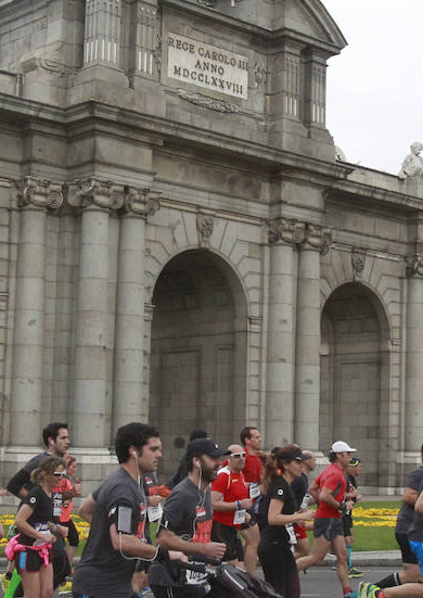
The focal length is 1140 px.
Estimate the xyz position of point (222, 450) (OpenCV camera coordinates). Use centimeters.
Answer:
(9, 116, 865)

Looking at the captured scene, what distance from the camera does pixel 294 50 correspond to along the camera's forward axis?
3154 centimetres

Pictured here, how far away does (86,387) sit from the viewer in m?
26.3

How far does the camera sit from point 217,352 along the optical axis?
31424 mm

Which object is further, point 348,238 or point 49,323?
point 348,238

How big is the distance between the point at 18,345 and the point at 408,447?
45.4ft

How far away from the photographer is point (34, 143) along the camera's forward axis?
27040mm

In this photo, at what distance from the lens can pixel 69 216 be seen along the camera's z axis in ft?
89.9

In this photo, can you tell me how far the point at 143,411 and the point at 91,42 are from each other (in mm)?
8988

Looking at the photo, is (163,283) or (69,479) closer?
(69,479)

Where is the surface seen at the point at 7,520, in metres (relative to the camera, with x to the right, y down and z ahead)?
(-4.07, 4.41, 22.76)

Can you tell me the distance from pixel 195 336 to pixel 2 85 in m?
9.10

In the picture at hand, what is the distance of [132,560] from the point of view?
720 cm

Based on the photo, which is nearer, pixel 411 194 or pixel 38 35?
pixel 38 35

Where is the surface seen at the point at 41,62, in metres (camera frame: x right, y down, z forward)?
(-4.05, -5.65, 27.52)

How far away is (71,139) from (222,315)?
687 cm

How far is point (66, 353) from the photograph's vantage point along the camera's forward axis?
1067 inches

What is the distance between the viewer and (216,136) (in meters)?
28.7

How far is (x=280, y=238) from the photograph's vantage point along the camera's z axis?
30552 millimetres

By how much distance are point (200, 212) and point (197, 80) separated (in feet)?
11.2

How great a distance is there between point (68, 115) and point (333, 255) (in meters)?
10.1

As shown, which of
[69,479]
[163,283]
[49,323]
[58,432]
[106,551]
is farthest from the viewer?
[163,283]

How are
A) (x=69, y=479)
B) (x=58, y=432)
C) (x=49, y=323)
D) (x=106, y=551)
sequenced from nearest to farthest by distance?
(x=106, y=551) < (x=58, y=432) < (x=69, y=479) < (x=49, y=323)
